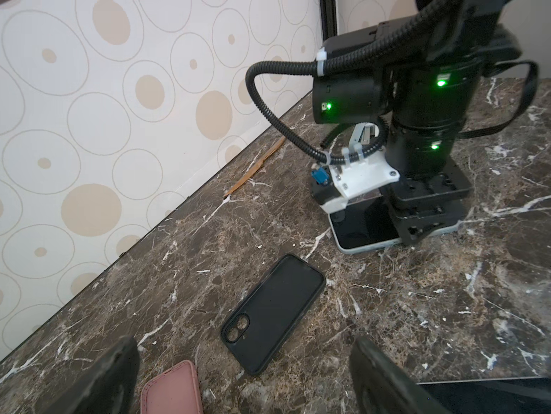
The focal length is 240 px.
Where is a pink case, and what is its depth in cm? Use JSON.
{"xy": [170, 395], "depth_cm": 29.4}
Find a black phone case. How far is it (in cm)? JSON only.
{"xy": [276, 305], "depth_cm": 32.2}
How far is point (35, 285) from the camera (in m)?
0.461
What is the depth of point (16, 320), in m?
0.457
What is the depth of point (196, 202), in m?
0.539
